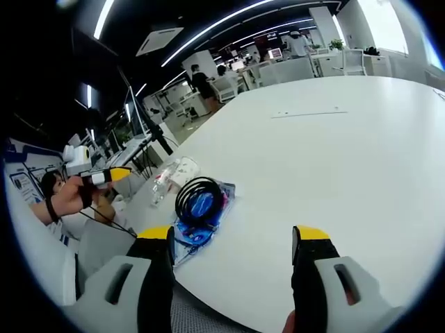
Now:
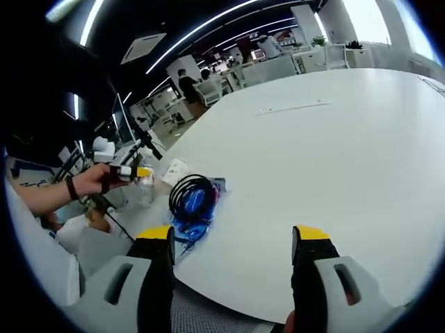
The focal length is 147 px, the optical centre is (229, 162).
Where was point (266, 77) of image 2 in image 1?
[283, 77]
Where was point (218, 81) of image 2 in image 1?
[234, 78]
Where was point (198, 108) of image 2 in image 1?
[213, 104]
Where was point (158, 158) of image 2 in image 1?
[169, 153]
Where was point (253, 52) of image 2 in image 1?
[270, 51]
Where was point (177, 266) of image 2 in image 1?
[178, 268]
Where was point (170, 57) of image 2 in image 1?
[186, 52]
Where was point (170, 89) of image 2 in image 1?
[186, 82]
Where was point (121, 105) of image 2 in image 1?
[133, 98]
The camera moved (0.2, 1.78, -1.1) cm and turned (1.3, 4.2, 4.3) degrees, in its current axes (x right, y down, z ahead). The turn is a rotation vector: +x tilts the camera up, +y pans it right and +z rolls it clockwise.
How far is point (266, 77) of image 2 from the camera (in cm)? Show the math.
Match in image 1: (283, 77)
Lens distortion: too large to triangulate
Depth by eye ≈ 103.2 cm
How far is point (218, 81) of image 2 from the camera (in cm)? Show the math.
Match in image 1: (234, 78)
Lens distortion: too large to triangulate
Depth by eye ≈ 295.2 cm
